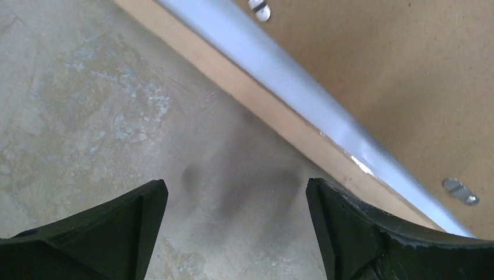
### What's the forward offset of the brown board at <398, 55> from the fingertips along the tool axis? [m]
0.061 m

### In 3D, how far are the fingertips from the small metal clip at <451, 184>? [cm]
13.8 cm

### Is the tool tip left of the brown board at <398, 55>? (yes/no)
yes

